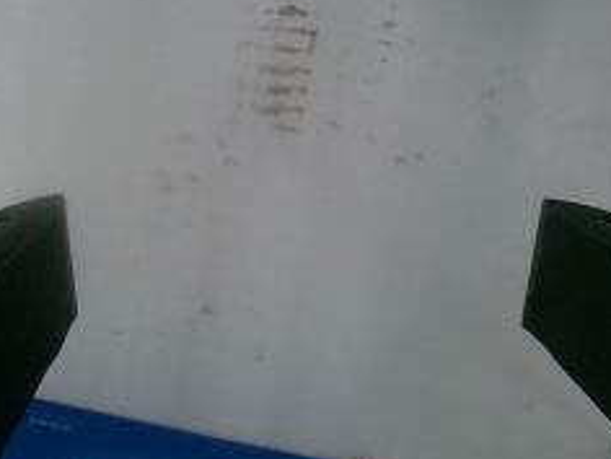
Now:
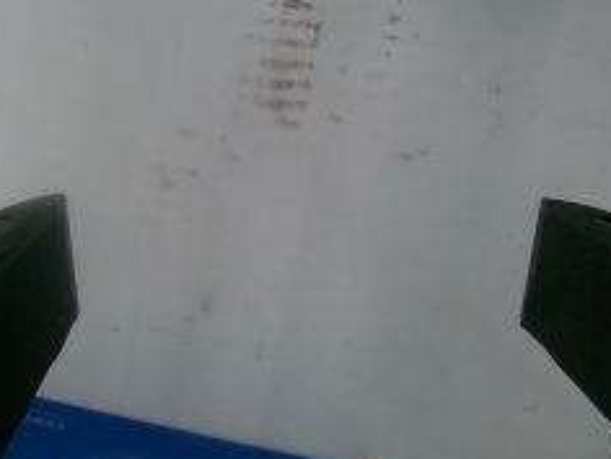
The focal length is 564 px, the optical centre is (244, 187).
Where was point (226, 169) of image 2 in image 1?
[225, 174]
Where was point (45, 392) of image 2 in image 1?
[48, 395]
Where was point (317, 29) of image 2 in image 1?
[312, 36]
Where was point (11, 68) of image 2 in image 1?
[13, 77]
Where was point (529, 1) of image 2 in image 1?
[522, 6]
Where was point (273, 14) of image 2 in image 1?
[269, 21]
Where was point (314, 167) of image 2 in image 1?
[312, 171]
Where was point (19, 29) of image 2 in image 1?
[20, 39]
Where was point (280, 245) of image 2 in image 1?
[279, 248]
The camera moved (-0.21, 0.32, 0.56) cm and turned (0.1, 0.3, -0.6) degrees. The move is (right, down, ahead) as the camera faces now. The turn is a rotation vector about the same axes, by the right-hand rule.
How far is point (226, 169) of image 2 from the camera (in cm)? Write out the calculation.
In image 1: (225, 174)
Lens distortion: small
Corrected for the turn = (225, 174) rotated by (-0.1, -0.3, 0.6) degrees = (222, 175)
Shift in y = 175 - 169 = 6 px, too small to triangulate
Estimated depth ~ 32.2 cm
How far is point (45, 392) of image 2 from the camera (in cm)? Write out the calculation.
In image 1: (48, 395)
Lens distortion: small
Corrected for the turn = (48, 395) rotated by (-0.1, -0.3, 0.6) degrees = (42, 394)
Shift in x = 42 - 45 = -3 px, too small to triangulate
Estimated depth ~ 34.5 cm
